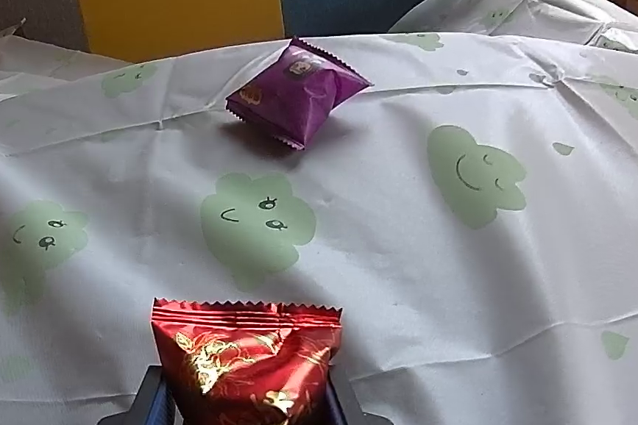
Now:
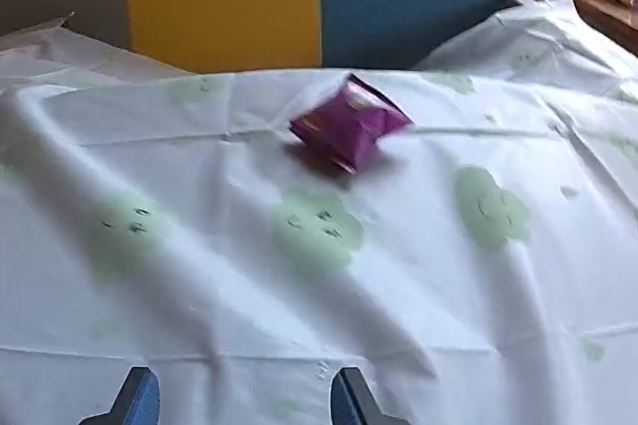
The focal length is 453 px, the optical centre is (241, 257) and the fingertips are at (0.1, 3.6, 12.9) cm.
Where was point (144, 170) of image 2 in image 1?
[65, 174]
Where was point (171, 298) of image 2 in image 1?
[82, 323]
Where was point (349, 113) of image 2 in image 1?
[292, 80]
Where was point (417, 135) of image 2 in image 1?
[378, 98]
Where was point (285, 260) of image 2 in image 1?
[217, 265]
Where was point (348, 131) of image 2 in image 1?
[293, 101]
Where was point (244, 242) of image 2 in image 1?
[170, 247]
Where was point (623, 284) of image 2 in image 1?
out of view
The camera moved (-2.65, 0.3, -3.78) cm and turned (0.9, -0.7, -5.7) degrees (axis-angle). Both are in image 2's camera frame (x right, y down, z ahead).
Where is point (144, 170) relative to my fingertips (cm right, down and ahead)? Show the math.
Match in image 1: (65, 174)
Lens distortion: too large to triangulate
Depth by eye ≈ 26.3 cm
Right of the camera ≈ -5.8 cm
Down from the camera ≈ -5.2 cm
Offset = (right, down, depth) − fingertips = (-5.8, -5.2, 26.3) − (0.1, 3.6, 12.9) = (-5.9, -8.8, 13.4) cm
Would closing now pinch that exact spot? no
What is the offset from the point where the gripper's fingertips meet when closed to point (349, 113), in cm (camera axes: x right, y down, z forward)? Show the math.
Match in image 1: (292, 80)
Lens distortion: too large to triangulate
Depth by eye ≈ 24.8 cm
Right of the camera ≈ 6.3 cm
Down from the camera ≈ -8.4 cm
Offset = (right, down, depth) − fingertips = (6.3, -8.4, 24.8) − (0.1, 3.6, 12.9) = (6.2, -12.0, 11.9) cm
Would closing now pinch that exact spot? no
